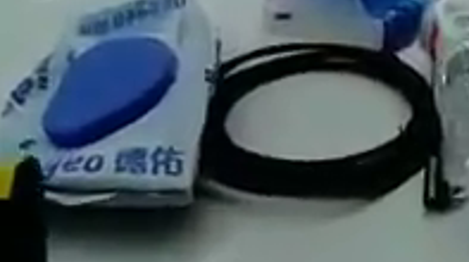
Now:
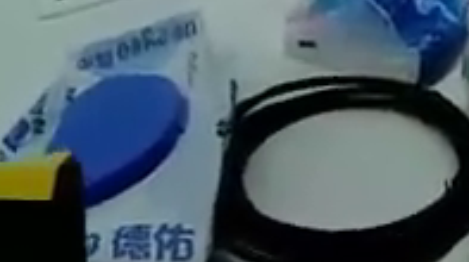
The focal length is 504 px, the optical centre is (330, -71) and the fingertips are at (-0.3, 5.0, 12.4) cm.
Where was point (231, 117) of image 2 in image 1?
[216, 71]
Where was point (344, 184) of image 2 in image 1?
[312, 129]
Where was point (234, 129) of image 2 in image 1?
[218, 82]
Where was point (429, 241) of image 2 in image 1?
[385, 175]
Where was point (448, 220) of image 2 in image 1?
[402, 157]
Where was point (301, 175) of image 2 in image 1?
[275, 119]
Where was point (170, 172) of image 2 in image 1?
[161, 113]
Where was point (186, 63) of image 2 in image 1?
[176, 28]
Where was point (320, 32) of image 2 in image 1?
[294, 6]
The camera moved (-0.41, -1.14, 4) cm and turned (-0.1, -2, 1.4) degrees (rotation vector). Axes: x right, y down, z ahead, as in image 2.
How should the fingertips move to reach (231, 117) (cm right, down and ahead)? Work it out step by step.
Match in image 1: (216, 71)
Lens distortion: too large to triangulate
Estimated depth ≈ 21.5 cm
Right of the camera ≈ -4.5 cm
Down from the camera ≈ 8.5 cm
Offset = (right, down, depth) - fingertips = (-4.5, 8.5, 21.5) - (-0.3, 5.0, 12.4) = (-4.2, 3.5, 9.1) cm
Between the fingers? no
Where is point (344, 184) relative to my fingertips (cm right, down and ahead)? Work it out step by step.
Match in image 1: (312, 129)
Lens distortion: too large to triangulate
Estimated depth ≈ 20.7 cm
Right of the camera ≈ 0.6 cm
Down from the camera ≈ 11.5 cm
Offset = (right, down, depth) - fingertips = (0.6, 11.5, 20.7) - (-0.3, 5.0, 12.4) = (0.9, 6.5, 8.3) cm
Between the fingers? no
